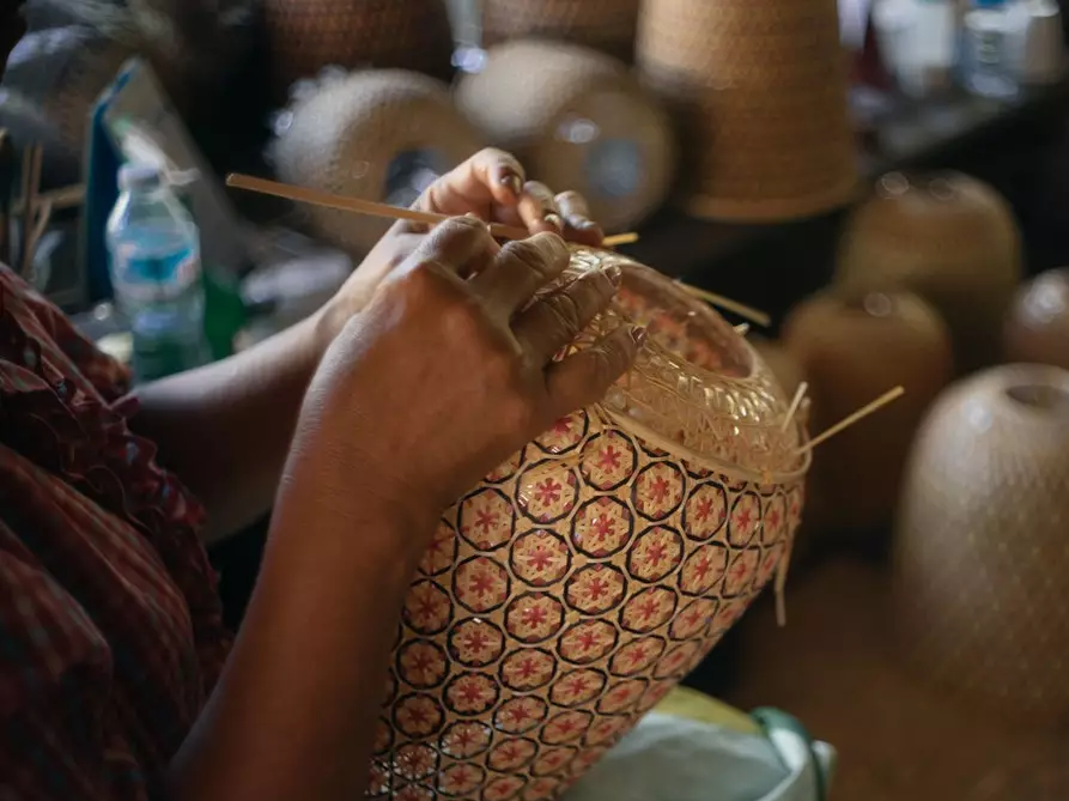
I want to know how far the woven lampshade near (1021, 544) is from the plastic water bottle near (157, 273). Roughly is fine.
0.8 m
The woven lampshade near (1021, 544) — depth? Roughly is fine.
2.0 m
I'd like the distance from the camera to the plastic water bottle near (157, 273). Roughly is fine.
1.7 m
Given the spot at pixel (43, 507) and the spot at pixel (1068, 467), return the one closer to the camera.
the spot at pixel (43, 507)
How far into the scene is the spot at pixel (669, 623), counting from the camera? Roughly is fine.
1.3 m
The spot at pixel (1042, 527) and the spot at pixel (43, 507): distance? Roughly is fine.
1.1 m
